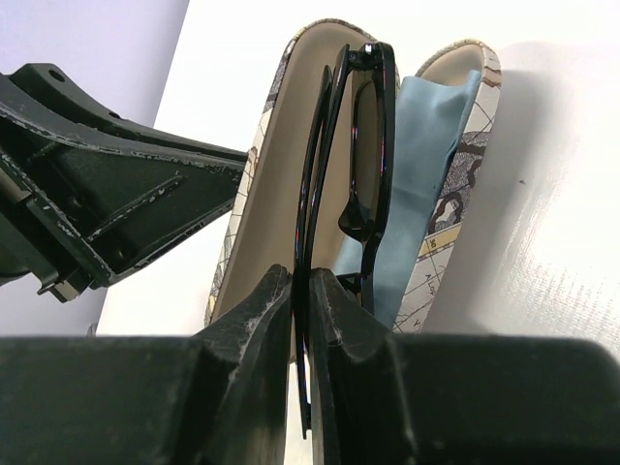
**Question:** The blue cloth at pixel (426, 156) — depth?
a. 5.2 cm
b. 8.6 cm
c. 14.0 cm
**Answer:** c. 14.0 cm

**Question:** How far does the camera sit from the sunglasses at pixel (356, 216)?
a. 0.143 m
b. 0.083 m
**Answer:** a. 0.143 m

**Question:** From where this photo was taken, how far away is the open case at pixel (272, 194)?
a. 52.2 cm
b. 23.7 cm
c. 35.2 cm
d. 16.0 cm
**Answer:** d. 16.0 cm

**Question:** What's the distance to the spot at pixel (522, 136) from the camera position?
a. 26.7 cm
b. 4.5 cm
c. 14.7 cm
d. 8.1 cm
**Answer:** c. 14.7 cm

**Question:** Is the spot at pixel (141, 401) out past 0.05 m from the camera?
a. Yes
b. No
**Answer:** b. No

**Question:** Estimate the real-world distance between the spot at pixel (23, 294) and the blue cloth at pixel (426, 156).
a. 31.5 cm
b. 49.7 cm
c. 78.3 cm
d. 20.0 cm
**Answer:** c. 78.3 cm

